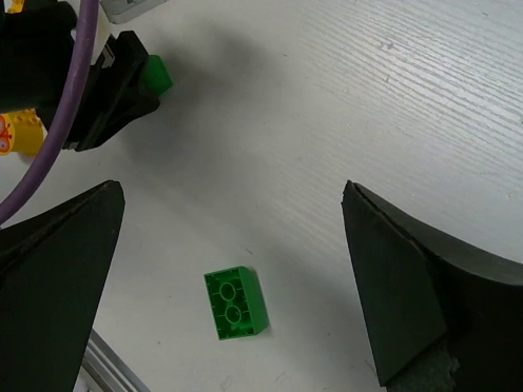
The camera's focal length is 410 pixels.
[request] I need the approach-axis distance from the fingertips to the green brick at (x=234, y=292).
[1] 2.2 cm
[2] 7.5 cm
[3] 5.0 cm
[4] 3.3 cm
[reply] [1] 2.2 cm
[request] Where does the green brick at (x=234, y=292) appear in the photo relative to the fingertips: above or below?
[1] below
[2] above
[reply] [1] below
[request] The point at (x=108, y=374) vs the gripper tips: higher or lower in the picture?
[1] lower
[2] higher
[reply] [1] lower
